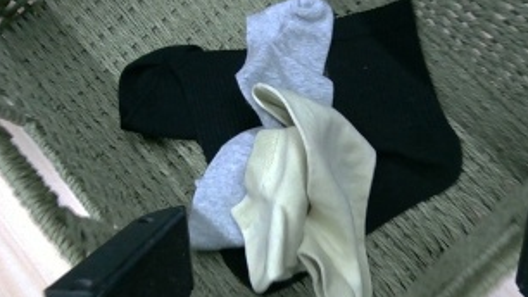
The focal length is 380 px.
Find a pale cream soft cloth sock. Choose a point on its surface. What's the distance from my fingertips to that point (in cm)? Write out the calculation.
Where the fingertips would meet: at (351, 222), depth ≈ 11.2 cm
Pale cream soft cloth sock: at (332, 175), depth ≈ 22.8 cm
Forward = object depth - fingertip depth = 22.8 - 11.2 = 11.6 cm
Right of the fingertips ≈ -0.3 cm
Down from the fingertips ≈ -2.1 cm
Distance = sqrt(forward^2 + right^2 + down^2) = sqrt(11.6^2 + (-0.3)^2 + (-2.1)^2) = 11.8 cm
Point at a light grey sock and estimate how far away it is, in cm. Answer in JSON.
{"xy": [290, 28], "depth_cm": 26.9}
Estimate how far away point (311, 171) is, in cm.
21.4
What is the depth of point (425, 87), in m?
0.273
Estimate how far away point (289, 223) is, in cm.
20.6
